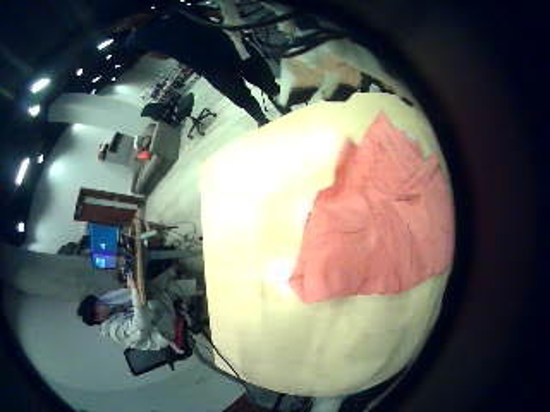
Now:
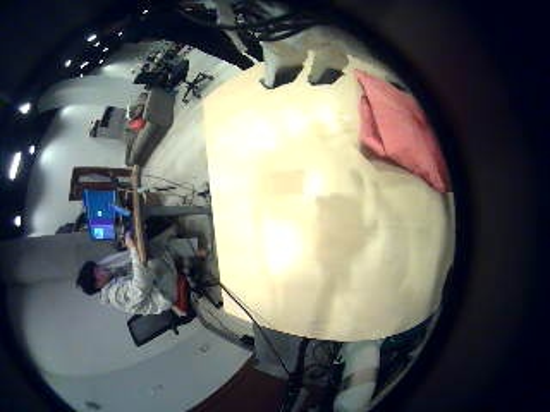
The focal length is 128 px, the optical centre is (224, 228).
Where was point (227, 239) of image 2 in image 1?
[218, 317]
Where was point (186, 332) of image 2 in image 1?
[183, 366]
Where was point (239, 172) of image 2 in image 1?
[229, 266]
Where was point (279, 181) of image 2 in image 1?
[261, 286]
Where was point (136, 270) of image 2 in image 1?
[136, 310]
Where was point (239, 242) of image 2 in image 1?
[228, 323]
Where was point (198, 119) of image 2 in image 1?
[201, 158]
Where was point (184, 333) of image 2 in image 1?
[181, 367]
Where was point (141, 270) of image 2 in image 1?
[141, 310]
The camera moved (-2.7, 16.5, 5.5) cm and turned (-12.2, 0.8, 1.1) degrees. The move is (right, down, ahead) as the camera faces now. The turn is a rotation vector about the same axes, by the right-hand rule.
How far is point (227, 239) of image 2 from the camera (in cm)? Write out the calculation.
In image 1: (218, 317)
Lens distortion: too large to triangulate
Estimated depth: about 34.0 cm
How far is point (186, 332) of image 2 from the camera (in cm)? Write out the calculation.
In image 1: (183, 366)
Lens distortion: too large to triangulate
Estimated depth: about 153.0 cm
